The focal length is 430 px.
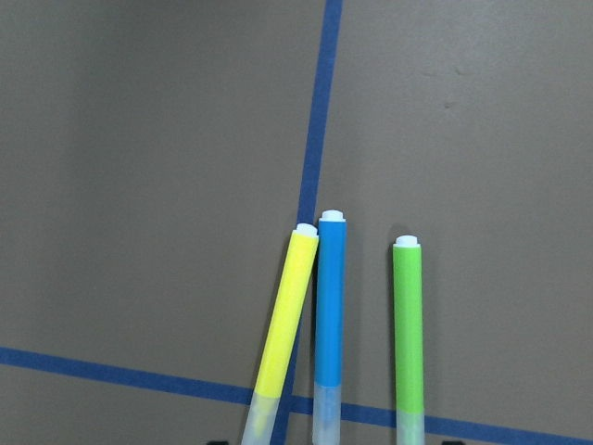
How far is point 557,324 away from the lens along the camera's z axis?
0.239m

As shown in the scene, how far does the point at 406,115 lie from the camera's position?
0.793ft

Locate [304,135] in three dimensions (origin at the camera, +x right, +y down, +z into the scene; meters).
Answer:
(0.004, -0.048, 0.243)

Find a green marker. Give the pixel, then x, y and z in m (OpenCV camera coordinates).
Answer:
[408, 320], at (0.059, 0.053, 0.227)

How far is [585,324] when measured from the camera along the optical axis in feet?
0.784

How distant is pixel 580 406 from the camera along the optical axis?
0.238 m

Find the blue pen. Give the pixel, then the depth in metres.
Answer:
(331,307), 0.229 metres

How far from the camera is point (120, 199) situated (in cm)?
24.3

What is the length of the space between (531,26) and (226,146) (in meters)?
0.186

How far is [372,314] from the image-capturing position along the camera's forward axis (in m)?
0.241

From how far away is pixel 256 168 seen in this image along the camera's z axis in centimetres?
24.3

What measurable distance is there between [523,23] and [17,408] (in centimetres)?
35.9

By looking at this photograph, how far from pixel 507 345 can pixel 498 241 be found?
0.059 m

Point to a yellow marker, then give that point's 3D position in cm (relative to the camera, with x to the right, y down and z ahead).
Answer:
(285,316), at (-0.6, 5.1, 22.9)

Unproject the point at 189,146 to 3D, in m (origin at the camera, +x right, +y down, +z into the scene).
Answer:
(-0.061, -0.042, 0.243)

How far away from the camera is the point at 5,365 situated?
0.788 feet

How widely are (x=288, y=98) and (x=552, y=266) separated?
0.176 metres
